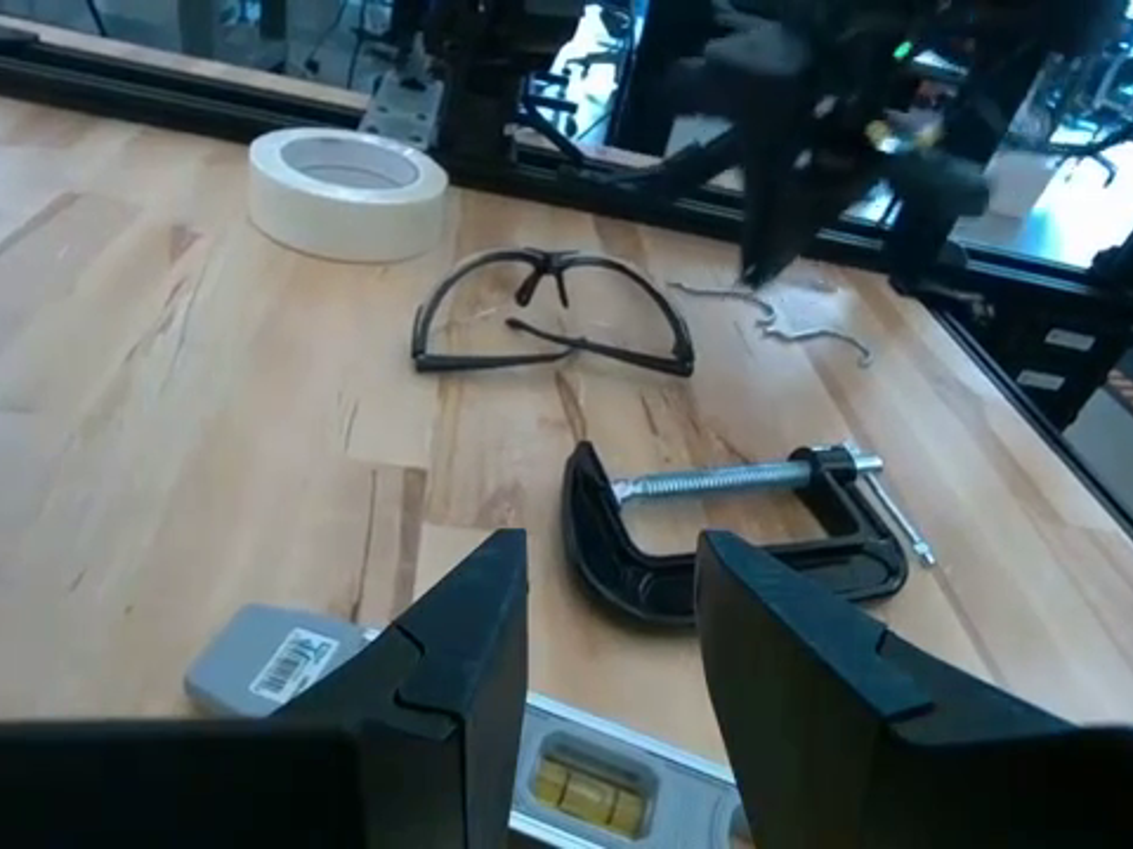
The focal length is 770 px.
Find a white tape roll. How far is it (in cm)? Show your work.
Position in the image: (348, 189)
Endpoints: (252, 187), (445, 203)
Span in the image = √((445 - 252)² + (203 - 187)²) = 194 px
Physical span ≈ 10.8 cm
Depth = focal length · physical span / span in the image = 770 · 10.8 / 194 = 42.9 cm
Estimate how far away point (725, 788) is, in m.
0.21
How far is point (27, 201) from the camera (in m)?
0.41
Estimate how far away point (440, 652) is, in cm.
6.8
